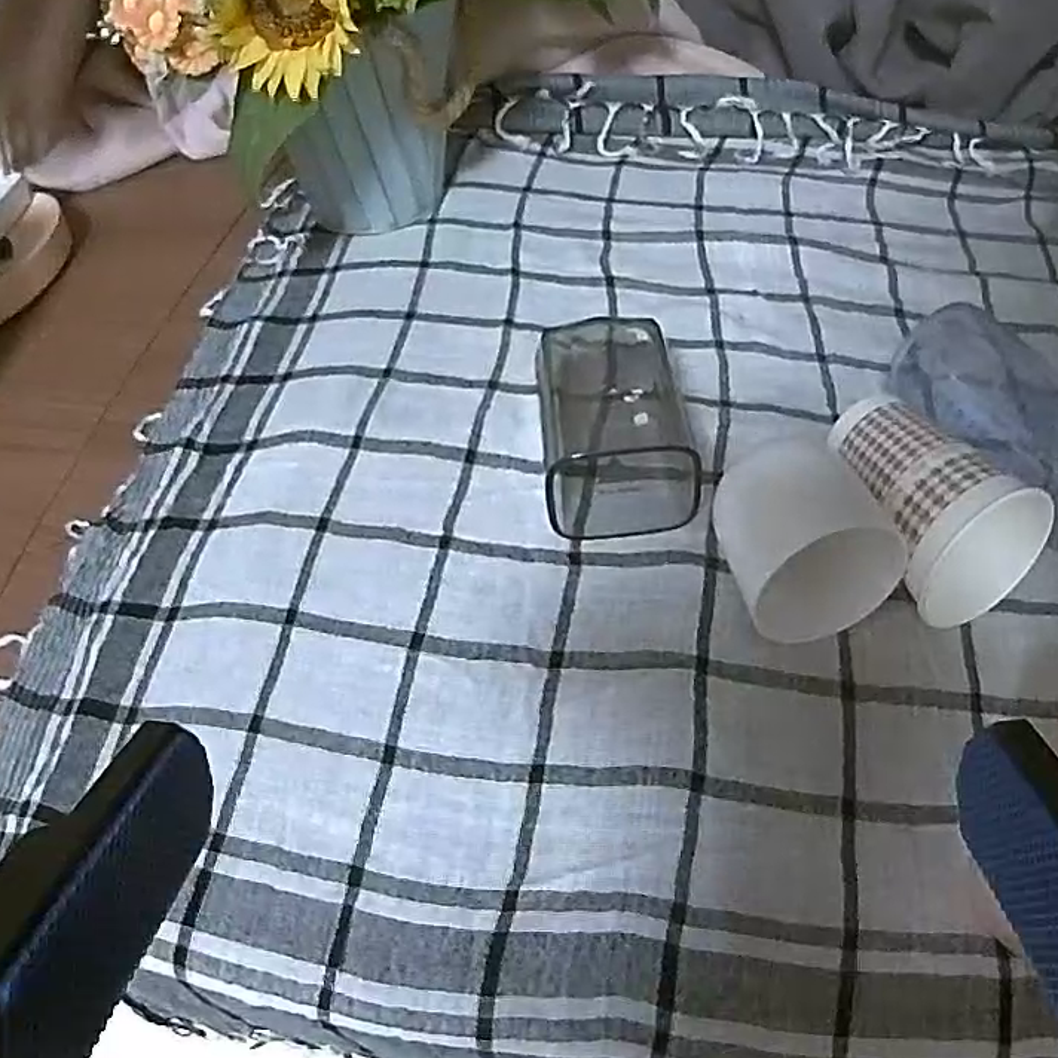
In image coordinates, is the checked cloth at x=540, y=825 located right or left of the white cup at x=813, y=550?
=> left
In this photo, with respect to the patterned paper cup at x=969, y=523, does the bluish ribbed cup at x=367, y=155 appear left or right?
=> left
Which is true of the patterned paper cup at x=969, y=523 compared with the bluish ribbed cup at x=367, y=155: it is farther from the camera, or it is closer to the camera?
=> closer
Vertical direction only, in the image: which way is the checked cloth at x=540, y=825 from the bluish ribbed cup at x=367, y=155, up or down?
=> down
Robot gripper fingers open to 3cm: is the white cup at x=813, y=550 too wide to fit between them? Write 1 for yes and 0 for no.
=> 1
